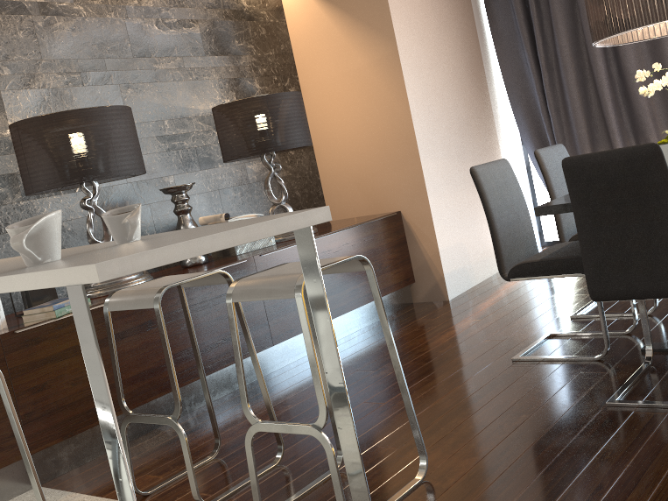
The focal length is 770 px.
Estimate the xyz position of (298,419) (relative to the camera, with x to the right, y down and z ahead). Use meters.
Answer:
(-0.15, 0.77, 3.61)

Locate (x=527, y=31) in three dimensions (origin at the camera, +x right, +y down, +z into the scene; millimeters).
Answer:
(1623, -1840, 6267)

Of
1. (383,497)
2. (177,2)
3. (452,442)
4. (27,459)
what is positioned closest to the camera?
(27,459)

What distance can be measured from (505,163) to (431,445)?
1.58 metres

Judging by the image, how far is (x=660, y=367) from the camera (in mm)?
3125

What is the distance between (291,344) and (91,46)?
2106mm

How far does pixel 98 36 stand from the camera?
4.71m

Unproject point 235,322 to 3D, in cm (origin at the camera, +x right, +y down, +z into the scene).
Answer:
(-31, 23, 256)

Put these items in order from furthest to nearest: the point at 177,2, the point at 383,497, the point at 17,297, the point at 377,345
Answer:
the point at 177,2, the point at 377,345, the point at 17,297, the point at 383,497

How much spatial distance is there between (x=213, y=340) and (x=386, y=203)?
6.20 ft

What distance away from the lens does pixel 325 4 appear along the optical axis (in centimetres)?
559

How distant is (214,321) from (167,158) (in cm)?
127

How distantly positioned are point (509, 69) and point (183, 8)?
2.83 metres

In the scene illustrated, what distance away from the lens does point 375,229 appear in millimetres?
5326

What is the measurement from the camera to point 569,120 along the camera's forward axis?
6173 mm

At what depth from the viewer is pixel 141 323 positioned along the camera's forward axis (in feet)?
13.0

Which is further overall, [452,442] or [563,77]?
[563,77]

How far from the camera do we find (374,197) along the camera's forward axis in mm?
5690

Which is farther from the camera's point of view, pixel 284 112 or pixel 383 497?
pixel 284 112

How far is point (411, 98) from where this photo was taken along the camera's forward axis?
5337 millimetres

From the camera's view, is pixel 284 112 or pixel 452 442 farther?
pixel 284 112

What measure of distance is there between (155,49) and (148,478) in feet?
9.13

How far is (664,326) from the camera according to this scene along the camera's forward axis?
367 cm
